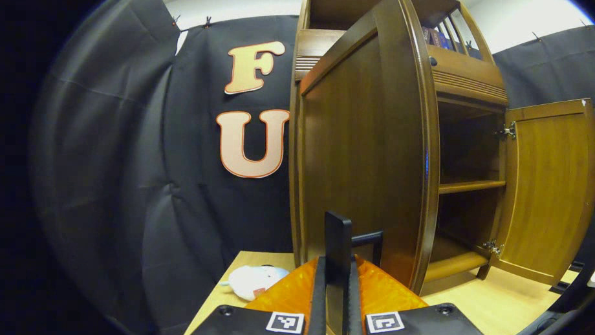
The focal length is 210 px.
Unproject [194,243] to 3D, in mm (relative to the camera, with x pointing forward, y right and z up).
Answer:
(854, -511, -408)

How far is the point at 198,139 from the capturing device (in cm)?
91.2

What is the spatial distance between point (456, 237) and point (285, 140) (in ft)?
2.640

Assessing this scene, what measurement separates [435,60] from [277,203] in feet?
2.709

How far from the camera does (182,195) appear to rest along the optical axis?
86.3 cm

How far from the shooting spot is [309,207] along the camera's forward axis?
1.126 feet

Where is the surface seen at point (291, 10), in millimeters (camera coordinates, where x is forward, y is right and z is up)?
(875, -94, 1032)

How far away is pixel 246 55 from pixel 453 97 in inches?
36.08

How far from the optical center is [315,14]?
2.189 ft

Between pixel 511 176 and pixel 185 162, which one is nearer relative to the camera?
pixel 511 176

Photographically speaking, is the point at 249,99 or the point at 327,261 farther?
the point at 249,99

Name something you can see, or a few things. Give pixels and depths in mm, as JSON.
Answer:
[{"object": "table", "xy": [215, 300], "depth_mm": 453}]

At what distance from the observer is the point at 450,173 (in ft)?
2.039

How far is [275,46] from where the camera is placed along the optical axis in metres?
0.858

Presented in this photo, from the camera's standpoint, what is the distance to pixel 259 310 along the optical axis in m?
0.068

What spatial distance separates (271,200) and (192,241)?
1.528 feet

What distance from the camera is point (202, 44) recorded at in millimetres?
871

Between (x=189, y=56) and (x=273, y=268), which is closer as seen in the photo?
(x=273, y=268)
